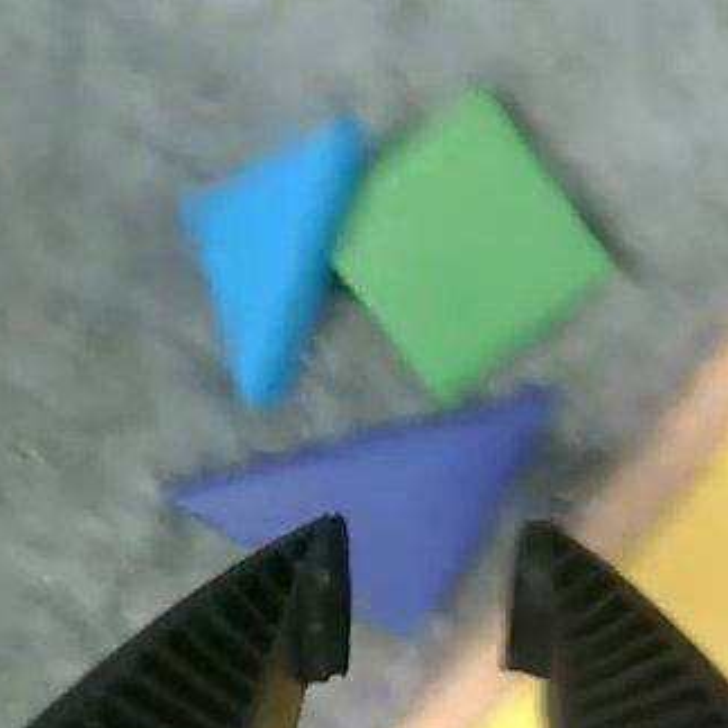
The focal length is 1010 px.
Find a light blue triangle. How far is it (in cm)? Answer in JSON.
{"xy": [270, 248], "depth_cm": 15.6}
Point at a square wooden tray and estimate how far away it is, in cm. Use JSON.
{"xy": [677, 419], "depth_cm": 16.8}
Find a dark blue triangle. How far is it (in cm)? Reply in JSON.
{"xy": [385, 497], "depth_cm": 16.7}
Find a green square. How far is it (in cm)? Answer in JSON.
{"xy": [468, 243], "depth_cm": 16.1}
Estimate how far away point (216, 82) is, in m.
0.17
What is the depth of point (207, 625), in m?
0.11
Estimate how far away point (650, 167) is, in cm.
16.9
